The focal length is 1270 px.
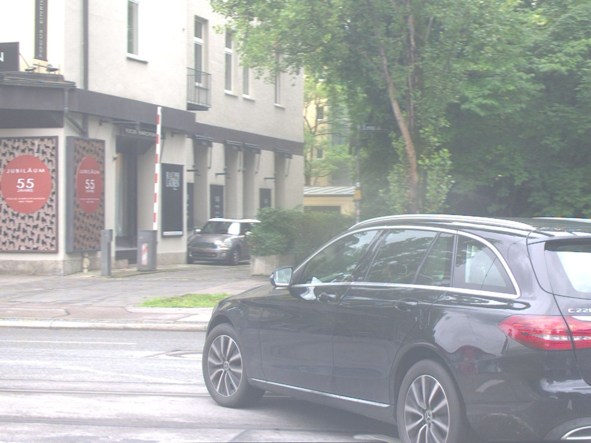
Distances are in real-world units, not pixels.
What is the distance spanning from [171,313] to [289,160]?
95.8 feet

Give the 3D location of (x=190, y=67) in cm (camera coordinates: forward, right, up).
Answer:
(3659, -305, 442)

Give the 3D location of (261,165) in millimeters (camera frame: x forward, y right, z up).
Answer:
(45992, -1241, 2008)

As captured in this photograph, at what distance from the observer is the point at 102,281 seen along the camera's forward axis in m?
28.0

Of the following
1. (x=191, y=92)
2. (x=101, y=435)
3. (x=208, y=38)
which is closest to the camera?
(x=101, y=435)

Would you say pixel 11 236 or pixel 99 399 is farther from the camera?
pixel 11 236

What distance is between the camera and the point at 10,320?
19450 millimetres

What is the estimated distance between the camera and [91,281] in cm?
2819

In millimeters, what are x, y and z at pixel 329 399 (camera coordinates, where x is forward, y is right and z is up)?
(8464, 228, -1180)

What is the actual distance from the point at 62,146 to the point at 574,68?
40.2 feet

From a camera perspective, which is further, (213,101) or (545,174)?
(213,101)

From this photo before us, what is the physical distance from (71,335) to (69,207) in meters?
13.3

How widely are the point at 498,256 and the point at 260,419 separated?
9.52 ft

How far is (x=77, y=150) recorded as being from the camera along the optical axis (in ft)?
99.1

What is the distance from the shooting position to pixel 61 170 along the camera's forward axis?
3021 centimetres

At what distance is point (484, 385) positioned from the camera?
6734mm

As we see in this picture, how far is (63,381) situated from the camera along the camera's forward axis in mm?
11446

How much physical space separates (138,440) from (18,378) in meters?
3.55

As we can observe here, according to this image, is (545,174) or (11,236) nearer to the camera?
(545,174)

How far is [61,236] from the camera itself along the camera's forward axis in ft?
99.1

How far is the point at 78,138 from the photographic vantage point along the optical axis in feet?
99.2

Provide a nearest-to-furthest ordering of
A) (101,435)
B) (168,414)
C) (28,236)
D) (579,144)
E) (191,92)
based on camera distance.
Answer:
1. (101,435)
2. (168,414)
3. (579,144)
4. (28,236)
5. (191,92)

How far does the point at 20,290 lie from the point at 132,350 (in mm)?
11244
